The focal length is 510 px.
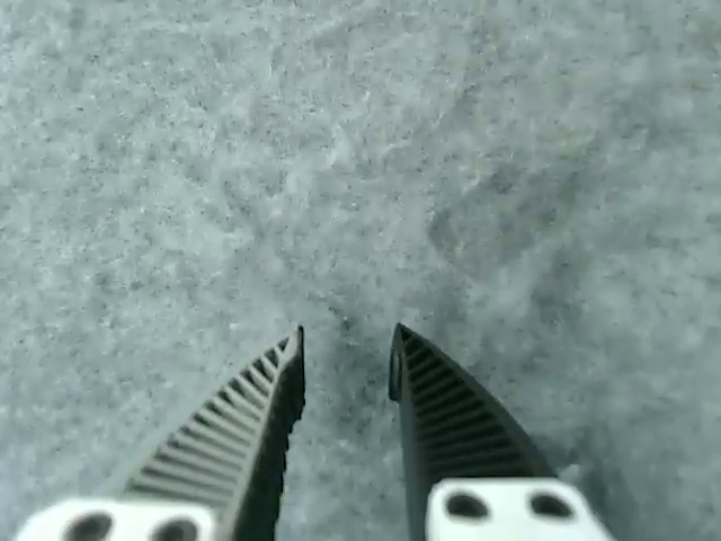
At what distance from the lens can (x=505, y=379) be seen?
0.141 metres

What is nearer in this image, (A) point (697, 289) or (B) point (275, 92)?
(A) point (697, 289)

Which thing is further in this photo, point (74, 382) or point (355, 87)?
point (355, 87)

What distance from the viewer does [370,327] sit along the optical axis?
0.485ft

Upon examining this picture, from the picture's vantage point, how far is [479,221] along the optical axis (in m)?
0.155

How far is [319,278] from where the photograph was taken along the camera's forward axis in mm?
153

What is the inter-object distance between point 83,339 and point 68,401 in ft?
0.060

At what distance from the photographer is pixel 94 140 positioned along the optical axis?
0.569 feet

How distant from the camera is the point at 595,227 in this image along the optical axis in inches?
6.02

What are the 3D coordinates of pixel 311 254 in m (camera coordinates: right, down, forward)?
(-0.015, -0.006, 0.155)

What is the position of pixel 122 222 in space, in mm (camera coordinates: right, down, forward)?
(-76, -17, 164)

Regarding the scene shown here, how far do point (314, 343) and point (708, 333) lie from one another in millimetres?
110

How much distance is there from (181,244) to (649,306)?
0.460 ft

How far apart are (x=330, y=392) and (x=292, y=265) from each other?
4.0 centimetres

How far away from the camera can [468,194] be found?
15.8cm

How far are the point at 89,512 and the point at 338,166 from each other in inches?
4.70

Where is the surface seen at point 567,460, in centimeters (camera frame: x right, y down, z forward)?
(5.5, 4.9, 13.4)

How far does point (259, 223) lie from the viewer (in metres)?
0.160

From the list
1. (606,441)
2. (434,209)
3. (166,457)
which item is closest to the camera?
(166,457)

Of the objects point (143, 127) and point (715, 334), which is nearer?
point (715, 334)

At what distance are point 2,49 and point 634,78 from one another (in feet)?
0.743

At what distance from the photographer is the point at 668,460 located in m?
0.132

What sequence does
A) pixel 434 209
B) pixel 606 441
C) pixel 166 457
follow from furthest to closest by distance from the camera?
pixel 434 209
pixel 606 441
pixel 166 457
